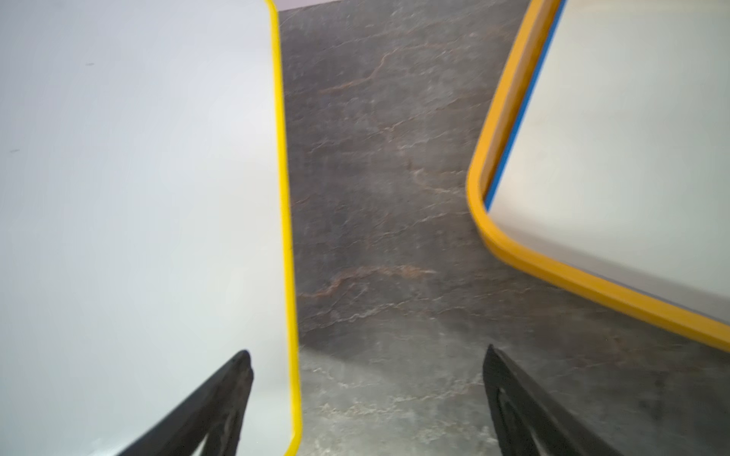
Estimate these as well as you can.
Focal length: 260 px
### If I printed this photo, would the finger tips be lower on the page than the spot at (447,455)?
No.

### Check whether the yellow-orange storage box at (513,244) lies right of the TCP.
yes

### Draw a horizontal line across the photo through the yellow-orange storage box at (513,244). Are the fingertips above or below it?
Below.

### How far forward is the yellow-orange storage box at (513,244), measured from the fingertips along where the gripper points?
Roughly 78 mm.

